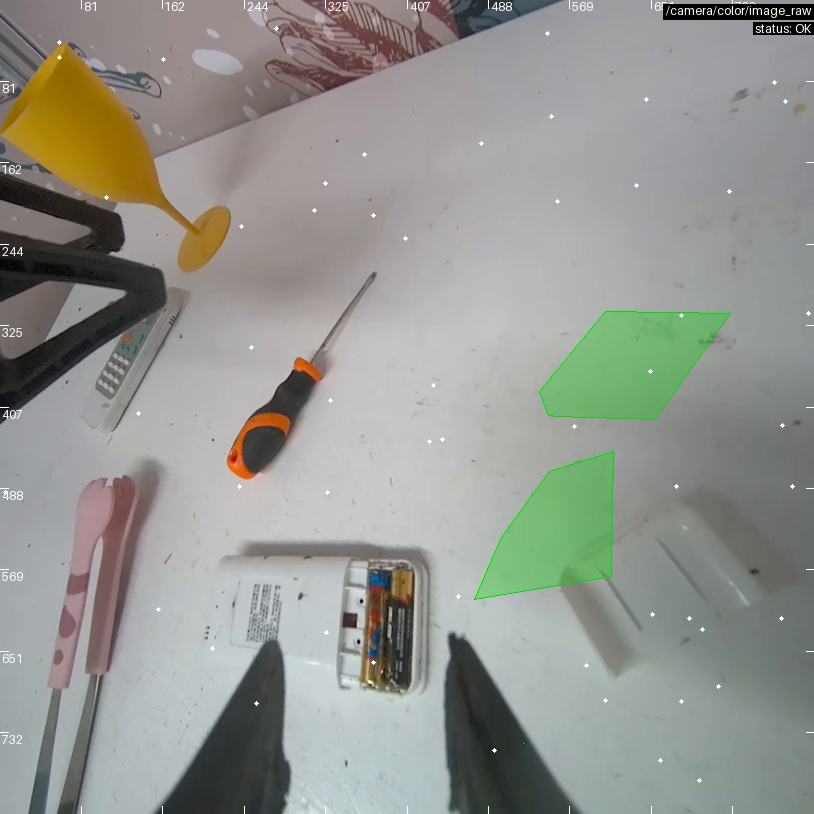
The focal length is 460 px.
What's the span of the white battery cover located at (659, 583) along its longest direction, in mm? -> 56 millimetres
